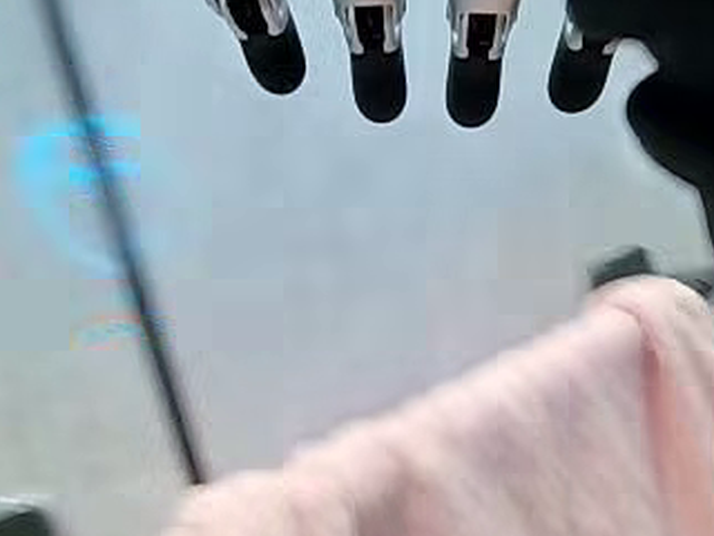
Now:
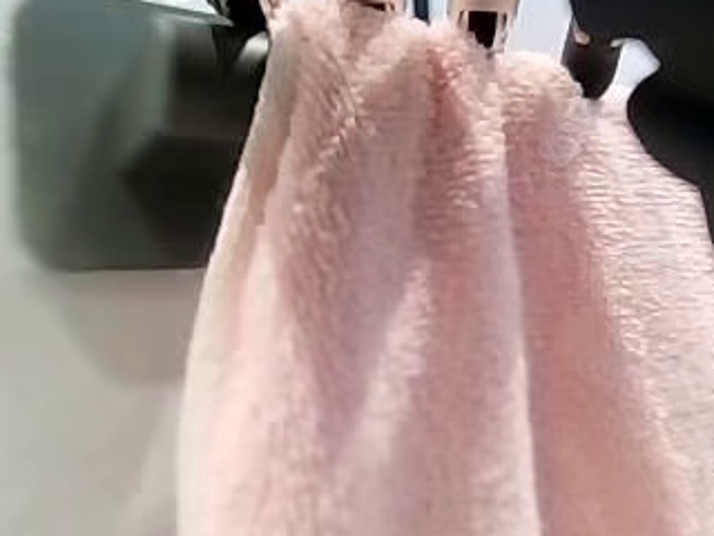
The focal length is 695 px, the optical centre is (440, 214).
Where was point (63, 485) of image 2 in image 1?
out of view
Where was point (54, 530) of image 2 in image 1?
out of view
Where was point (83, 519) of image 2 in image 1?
out of view
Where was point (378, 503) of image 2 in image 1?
out of view
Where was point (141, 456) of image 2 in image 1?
out of view
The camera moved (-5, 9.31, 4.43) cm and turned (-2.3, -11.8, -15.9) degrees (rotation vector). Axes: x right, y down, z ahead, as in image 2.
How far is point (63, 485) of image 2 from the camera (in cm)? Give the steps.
Same point in image 1: out of view, so can't triangulate
Estimated depth: about 19.5 cm
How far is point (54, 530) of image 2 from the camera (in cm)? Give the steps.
Same point in image 1: out of view, so can't triangulate
Estimated depth: about 19.3 cm
